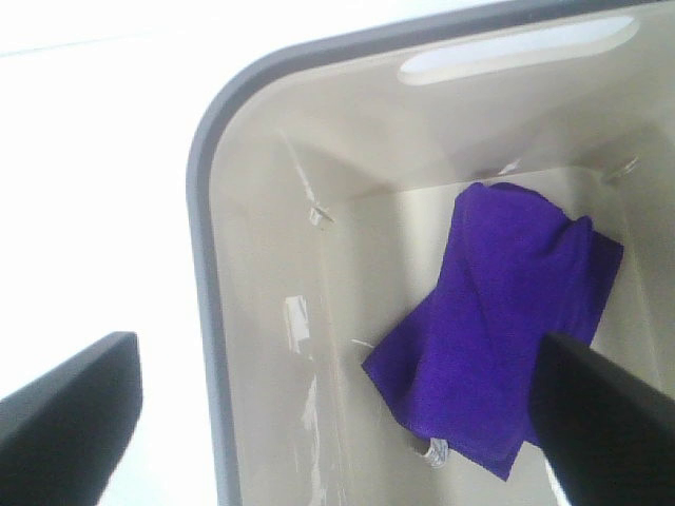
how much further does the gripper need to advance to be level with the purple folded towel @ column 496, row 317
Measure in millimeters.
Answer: Approximately 184 millimeters
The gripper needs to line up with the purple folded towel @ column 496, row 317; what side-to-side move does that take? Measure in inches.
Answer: Right 4.0 inches
